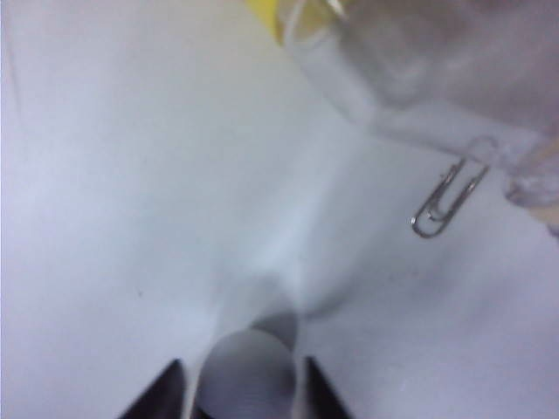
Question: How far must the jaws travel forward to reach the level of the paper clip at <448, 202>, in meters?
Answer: 0.032

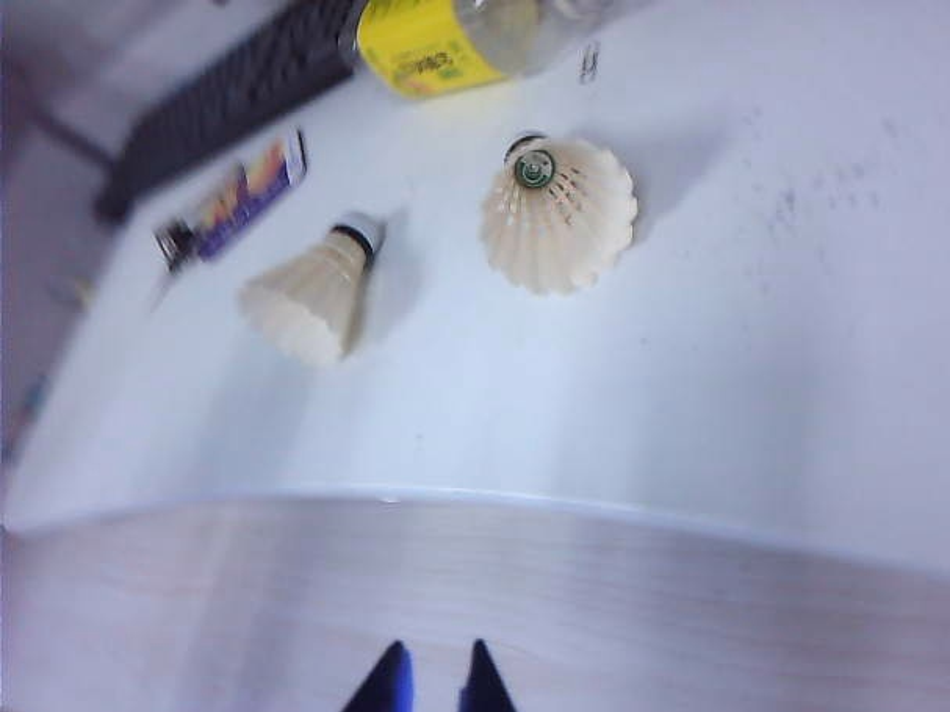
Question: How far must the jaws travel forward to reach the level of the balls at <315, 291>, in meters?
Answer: 0.259

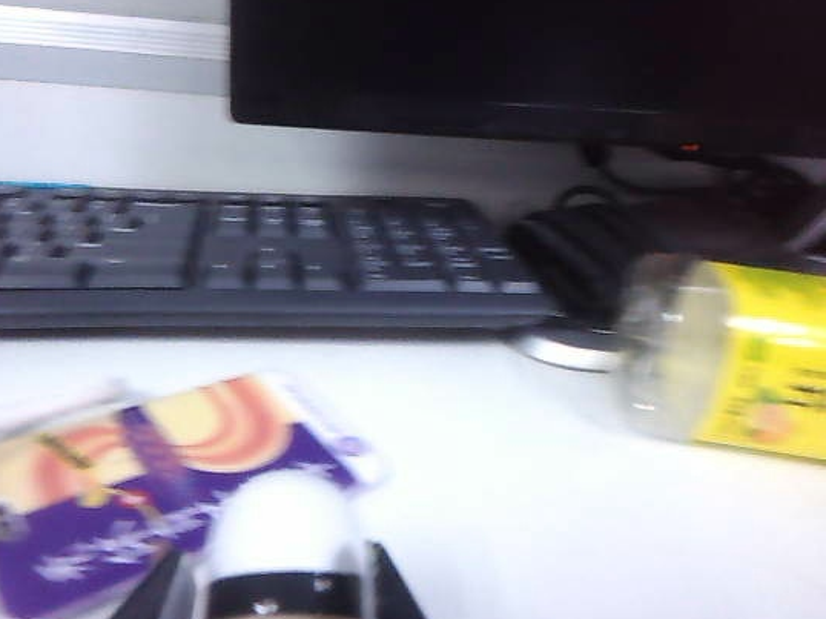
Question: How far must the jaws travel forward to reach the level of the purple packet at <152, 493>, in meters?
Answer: 0.077

